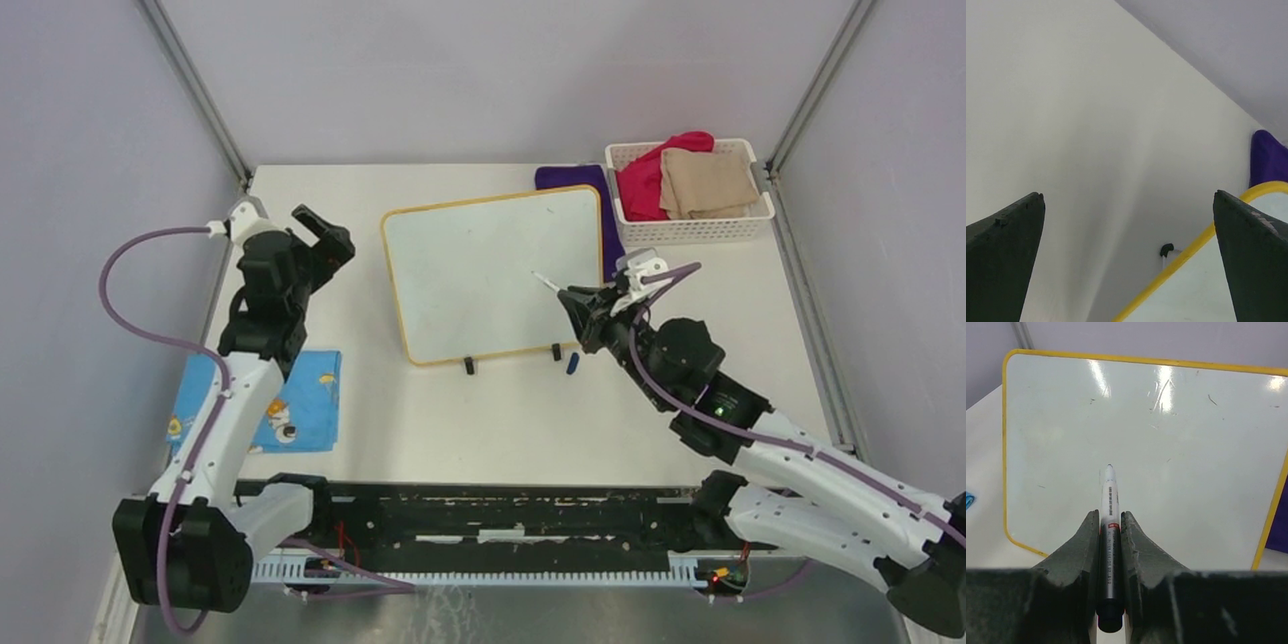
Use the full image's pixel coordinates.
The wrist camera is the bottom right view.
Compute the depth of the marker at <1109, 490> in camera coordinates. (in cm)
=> 18.0 centimetres
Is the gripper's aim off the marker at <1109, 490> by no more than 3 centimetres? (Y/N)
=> Y
